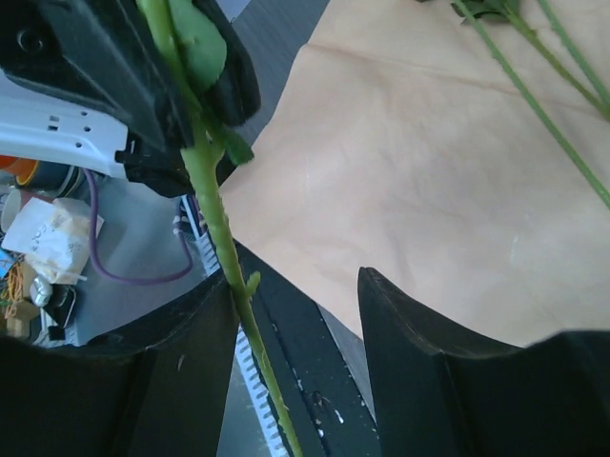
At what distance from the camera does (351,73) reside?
1.404ft

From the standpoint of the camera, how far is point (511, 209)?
307mm

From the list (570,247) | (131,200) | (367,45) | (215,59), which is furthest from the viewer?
(131,200)

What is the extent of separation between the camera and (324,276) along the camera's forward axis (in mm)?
393

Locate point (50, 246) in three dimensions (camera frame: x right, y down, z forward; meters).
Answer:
(-0.443, 0.031, 0.639)

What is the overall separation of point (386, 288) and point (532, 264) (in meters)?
0.236

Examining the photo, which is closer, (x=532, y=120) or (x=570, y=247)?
(x=570, y=247)

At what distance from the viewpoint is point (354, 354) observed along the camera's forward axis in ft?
1.185

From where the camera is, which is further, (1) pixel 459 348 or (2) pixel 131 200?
(2) pixel 131 200

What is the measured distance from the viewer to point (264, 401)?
40.9cm

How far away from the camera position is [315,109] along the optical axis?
0.449 m

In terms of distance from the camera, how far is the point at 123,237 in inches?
25.31

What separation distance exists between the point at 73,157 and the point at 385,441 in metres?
0.400

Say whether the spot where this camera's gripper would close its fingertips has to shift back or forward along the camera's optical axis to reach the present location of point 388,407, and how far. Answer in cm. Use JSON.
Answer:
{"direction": "back", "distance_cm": 5.6}

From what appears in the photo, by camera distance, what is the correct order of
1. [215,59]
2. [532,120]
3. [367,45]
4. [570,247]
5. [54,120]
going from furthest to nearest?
[367,45] > [54,120] > [532,120] > [570,247] > [215,59]

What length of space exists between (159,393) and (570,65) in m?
0.376

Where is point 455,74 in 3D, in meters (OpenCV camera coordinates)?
(0.143, -0.148, 0.356)

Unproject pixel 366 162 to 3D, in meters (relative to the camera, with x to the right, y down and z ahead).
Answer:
(0.063, -0.069, 0.393)

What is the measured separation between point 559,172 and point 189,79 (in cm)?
31.4

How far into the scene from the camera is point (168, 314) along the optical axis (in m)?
0.090

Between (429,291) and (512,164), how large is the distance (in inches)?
5.10

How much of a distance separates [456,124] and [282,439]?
359 millimetres

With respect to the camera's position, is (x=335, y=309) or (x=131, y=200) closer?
(x=335, y=309)

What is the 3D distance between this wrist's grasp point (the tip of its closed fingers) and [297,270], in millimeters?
264

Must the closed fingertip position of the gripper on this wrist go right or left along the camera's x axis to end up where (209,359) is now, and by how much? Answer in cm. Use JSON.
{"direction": "left", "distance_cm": 2.2}

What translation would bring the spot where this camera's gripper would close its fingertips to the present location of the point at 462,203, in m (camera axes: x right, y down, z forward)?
(0.141, -0.040, 0.181)

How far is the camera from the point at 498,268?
304mm
